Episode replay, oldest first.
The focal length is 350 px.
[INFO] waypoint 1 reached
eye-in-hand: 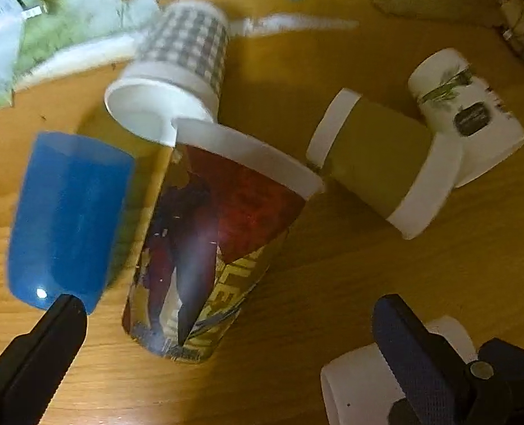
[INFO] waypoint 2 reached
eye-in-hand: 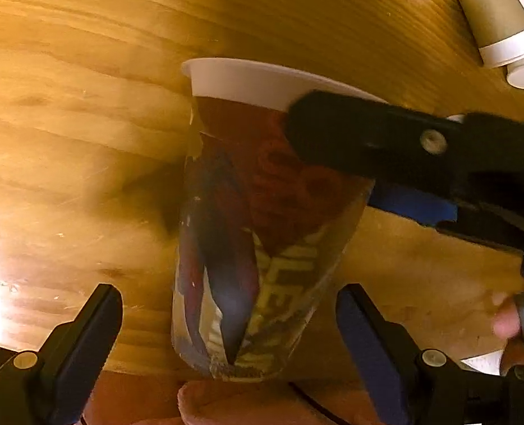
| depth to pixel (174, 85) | 13.5 cm. |
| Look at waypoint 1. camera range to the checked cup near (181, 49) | 18.1 cm. |
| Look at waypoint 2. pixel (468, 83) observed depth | 22.6 cm. |
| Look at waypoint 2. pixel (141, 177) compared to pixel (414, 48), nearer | Pixel (141, 177). |
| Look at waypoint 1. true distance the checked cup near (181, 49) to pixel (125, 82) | 4.1 cm. |
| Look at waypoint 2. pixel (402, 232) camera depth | 20.7 cm. |
